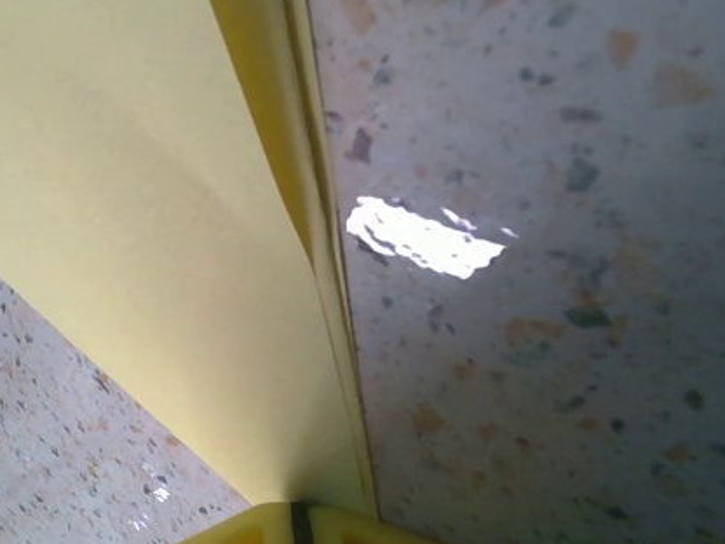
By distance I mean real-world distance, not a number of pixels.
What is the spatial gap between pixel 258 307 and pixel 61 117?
0.038m

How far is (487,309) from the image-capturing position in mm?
62

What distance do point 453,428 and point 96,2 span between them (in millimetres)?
61

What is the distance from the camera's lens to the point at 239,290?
79 millimetres

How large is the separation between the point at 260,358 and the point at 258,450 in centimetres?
1.6

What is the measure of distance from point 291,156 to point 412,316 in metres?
0.019

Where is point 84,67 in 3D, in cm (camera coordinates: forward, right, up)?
(8.1, -3.4, 2.5)

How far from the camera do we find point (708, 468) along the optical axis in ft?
0.183

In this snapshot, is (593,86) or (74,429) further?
(74,429)

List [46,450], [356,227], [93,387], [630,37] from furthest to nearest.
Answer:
[46,450]
[93,387]
[356,227]
[630,37]

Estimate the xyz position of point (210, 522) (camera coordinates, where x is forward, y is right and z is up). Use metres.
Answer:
(0.111, -0.025, -0.042)

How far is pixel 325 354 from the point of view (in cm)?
7.5

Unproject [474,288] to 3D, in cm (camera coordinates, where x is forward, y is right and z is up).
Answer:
(6.2, 1.0, -0.2)

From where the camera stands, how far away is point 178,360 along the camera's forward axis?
9.4cm

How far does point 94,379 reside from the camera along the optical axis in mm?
115

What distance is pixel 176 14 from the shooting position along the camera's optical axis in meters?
0.068

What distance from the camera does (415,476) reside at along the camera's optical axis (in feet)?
0.251

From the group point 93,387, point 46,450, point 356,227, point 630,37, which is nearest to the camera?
point 630,37

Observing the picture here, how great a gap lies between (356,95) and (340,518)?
0.051m

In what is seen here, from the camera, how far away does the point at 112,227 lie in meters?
0.091

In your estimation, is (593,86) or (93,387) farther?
(93,387)

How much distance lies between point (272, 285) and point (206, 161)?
15 mm
